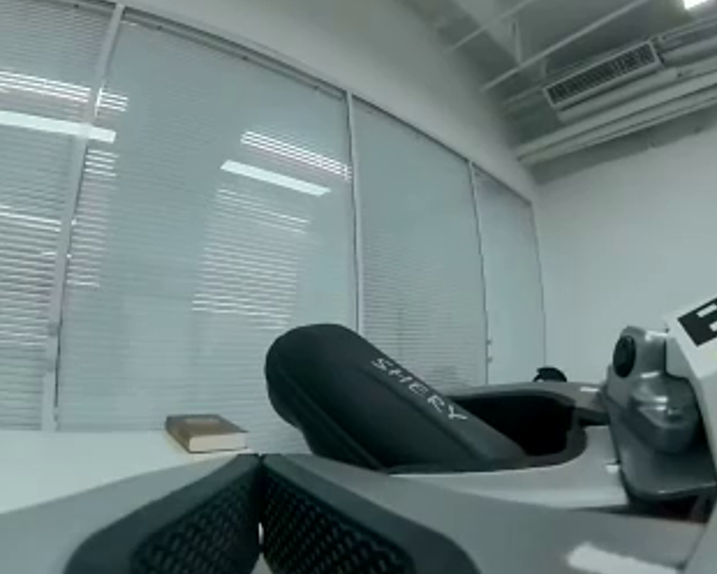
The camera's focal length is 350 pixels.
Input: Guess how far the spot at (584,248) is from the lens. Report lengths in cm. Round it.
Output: 302
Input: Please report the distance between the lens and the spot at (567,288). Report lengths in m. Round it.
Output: 3.03
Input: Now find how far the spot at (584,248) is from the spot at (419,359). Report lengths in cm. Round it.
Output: 224
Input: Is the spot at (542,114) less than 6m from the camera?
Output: Yes.
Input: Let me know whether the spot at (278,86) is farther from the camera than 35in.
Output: Yes.
